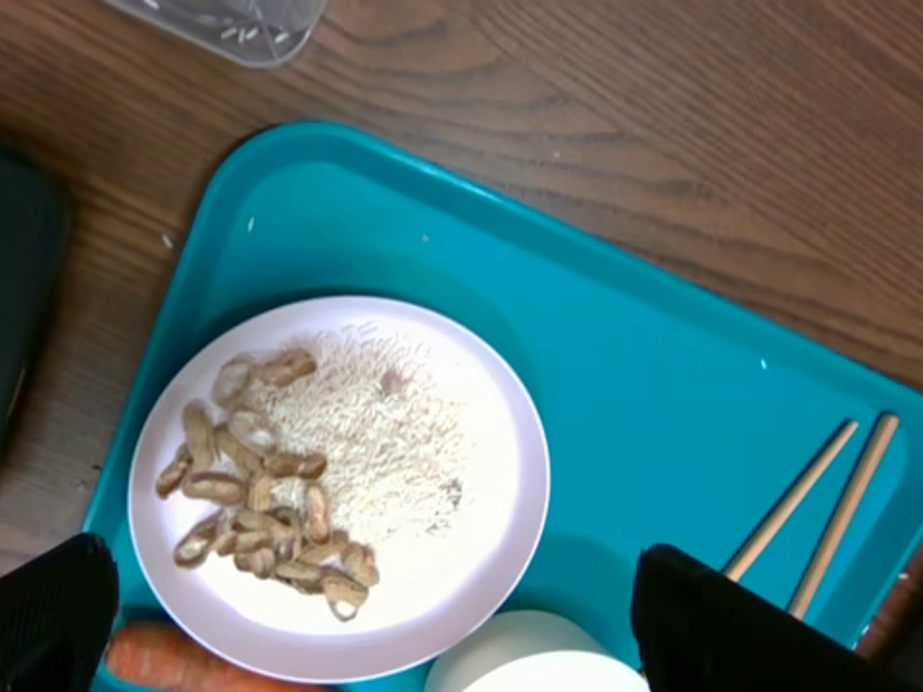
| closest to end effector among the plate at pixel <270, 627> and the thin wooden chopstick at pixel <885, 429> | the plate |
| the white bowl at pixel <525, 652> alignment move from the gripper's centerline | right: 6.8 cm and down: 17.6 cm |
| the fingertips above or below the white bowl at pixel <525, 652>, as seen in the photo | above |
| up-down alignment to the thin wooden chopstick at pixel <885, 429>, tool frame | down: 11.1 cm |
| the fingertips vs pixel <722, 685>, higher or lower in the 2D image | higher |
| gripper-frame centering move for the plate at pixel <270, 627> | left: 5.0 cm and down: 17.9 cm |
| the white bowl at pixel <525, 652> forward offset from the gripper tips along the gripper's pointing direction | 12.1 cm |
